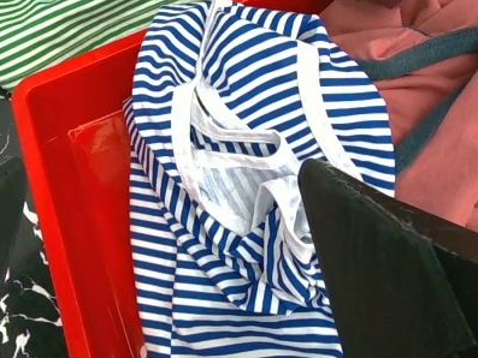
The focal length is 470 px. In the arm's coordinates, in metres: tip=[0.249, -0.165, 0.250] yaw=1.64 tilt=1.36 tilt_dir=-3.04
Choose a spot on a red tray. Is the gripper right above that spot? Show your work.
Red tray: pixel (72, 135)
Spot straight below the gripper: (214, 269)
Offset right in the picture: about -0.128 m
Offset up in the picture: about 0.128 m
Picture right, in the arm's axes = (cos(yaw), sin(yaw)) = (cos(1.64), sin(1.64)) = (-0.069, 0.998)
Picture up, in the arm's axes = (-sin(yaw), cos(yaw)) = (-0.998, -0.069)
Move = offset right * picture right + offset up * picture up = -0.128 * (-0.069, 0.998) + 0.128 * (-0.998, -0.069) = (-0.119, -0.137) m
New position = tip + move = (0.249, -0.165) + (-0.119, -0.137) = (0.130, -0.302) m
Length of the move = sqrt((-0.119)^2 + (-0.137)^2) = 0.181 m
Lined up (within 0.02 m)? 0.181 >= 0.02, so no
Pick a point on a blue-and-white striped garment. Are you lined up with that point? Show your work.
Blue-and-white striped garment: pixel (247, 93)
Spot straight below the gripper: (214, 269)
Offset right in the picture: about 0.029 m
Offset up in the picture: about 0.096 m
Picture right, in the arm's axes = (cos(yaw), sin(yaw)) = (cos(1.64), sin(1.64)) = (-0.069, 0.998)
Picture up, in the arm's axes = (-sin(yaw), cos(yaw)) = (-0.998, -0.069)
Move = offset right * picture right + offset up * picture up = 0.029 * (-0.069, 0.998) + 0.096 * (-0.998, -0.069) = (-0.098, 0.022) m
New position = tip + move = (0.249, -0.165) + (-0.098, 0.022) = (0.151, -0.143) m
Length of the move = sqrt((-0.098)^2 + 0.022^2) = 0.100 m
Lined up (within 0.02 m)? 0.100 >= 0.02, so no
